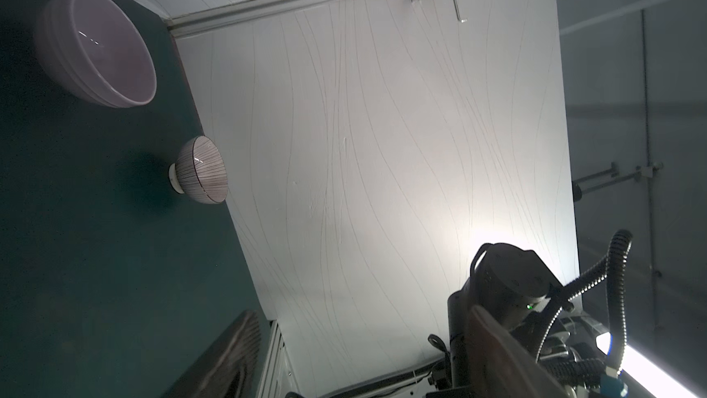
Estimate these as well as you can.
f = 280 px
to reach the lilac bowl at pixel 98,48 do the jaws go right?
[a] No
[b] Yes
a
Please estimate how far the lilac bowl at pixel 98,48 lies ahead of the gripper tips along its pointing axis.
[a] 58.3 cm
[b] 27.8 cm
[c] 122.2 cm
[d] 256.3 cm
b
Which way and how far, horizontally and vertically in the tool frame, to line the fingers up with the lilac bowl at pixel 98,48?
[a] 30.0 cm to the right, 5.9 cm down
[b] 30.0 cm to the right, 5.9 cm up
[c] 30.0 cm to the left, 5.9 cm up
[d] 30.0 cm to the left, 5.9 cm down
c
